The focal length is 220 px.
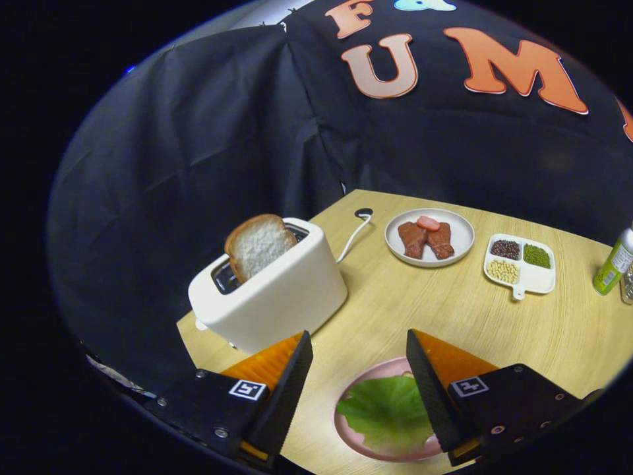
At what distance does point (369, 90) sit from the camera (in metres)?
0.606

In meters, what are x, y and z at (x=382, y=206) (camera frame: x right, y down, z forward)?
(0.194, -0.110, 0.622)

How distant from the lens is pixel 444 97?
0.413 m

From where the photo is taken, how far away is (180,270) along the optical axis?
0.761m

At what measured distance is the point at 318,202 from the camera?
1.061 m

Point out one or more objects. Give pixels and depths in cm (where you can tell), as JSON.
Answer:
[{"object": "green bottle", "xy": [617, 260]}, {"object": "round pink plate", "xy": [354, 439]}, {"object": "white two-slot toaster", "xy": [274, 289], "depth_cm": 24.3}, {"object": "round white plate", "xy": [459, 227], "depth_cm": 41.2}]

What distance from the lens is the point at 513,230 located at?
350 millimetres

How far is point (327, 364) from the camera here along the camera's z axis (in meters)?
0.267

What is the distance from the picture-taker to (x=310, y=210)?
1.065m

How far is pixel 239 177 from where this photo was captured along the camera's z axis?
2.736 ft

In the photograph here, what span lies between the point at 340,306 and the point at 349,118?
0.848 m

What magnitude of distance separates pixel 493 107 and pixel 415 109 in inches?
10.40

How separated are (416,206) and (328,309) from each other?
432mm

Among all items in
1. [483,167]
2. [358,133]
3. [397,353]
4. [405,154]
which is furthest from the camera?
[358,133]

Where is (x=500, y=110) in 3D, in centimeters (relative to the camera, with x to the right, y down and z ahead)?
(43.0, -38.9, 29.7)

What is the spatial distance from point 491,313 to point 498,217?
0.332 meters

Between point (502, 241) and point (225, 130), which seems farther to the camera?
point (225, 130)

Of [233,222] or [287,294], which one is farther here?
[233,222]
